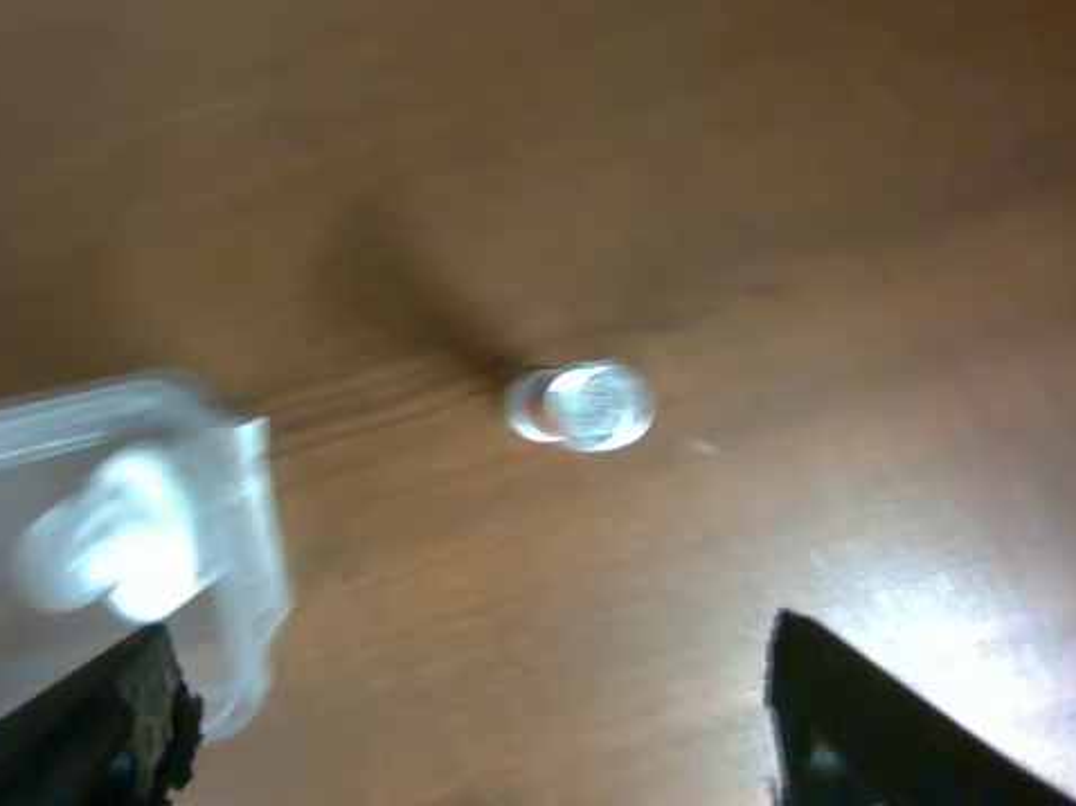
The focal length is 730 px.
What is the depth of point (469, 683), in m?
0.355
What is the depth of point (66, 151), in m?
0.366
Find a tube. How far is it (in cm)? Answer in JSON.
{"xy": [581, 406], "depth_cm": 22.2}
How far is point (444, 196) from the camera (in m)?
0.359
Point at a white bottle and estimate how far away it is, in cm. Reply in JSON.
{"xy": [100, 548], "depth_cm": 23.7}
